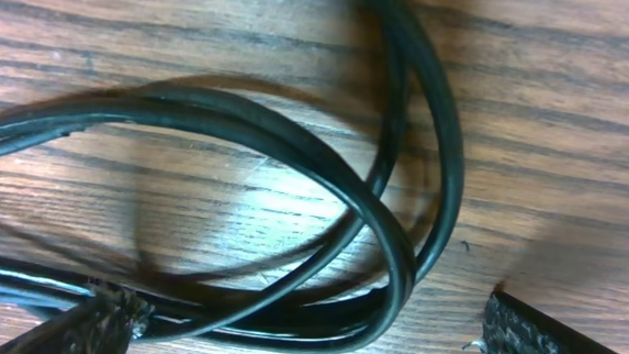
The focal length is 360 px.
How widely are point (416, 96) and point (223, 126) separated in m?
0.038

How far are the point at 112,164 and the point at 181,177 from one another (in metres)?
0.017

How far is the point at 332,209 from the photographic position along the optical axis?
8.4 cm

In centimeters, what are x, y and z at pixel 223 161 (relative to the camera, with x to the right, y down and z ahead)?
(-2.0, -0.4, 8.0)

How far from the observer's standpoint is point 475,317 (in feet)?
0.322

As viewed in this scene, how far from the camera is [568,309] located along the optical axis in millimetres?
93

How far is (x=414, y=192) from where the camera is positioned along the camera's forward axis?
79mm

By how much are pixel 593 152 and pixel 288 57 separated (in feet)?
0.203

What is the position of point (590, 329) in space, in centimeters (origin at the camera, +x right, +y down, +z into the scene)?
(7.5, 4.1, 9.6)

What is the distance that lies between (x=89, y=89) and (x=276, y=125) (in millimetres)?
40

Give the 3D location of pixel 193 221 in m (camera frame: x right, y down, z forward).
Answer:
(-0.031, 0.011, 0.090)

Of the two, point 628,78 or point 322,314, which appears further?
point 322,314

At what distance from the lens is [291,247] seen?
0.092m

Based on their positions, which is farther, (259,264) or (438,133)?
(259,264)

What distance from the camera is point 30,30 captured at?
0.068m

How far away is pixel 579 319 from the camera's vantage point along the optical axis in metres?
0.094

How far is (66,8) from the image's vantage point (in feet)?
0.215

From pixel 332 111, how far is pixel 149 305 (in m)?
0.081

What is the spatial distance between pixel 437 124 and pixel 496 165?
16 millimetres

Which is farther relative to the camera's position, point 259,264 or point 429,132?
point 259,264

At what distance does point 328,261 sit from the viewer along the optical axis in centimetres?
9.0
